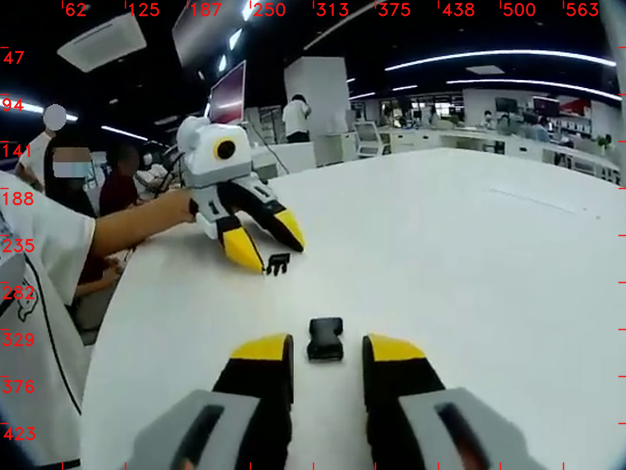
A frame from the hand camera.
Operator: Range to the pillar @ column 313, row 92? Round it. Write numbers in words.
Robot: four hundred thirty-four centimetres
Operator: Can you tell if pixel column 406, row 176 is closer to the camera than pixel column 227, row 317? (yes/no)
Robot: no
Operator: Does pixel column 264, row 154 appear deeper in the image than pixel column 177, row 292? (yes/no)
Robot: yes
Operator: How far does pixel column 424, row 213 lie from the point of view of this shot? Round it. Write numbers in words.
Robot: thirty-two centimetres
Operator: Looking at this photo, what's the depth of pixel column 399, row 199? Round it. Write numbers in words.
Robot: thirty-eight centimetres
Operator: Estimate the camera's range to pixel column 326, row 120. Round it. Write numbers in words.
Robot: four hundred fifty-eight centimetres
